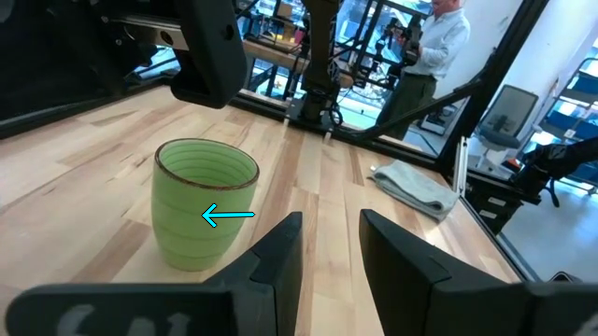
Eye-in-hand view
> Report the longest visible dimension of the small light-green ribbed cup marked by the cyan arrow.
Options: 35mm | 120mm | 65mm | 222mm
120mm
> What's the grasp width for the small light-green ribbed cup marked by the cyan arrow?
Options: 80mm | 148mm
80mm
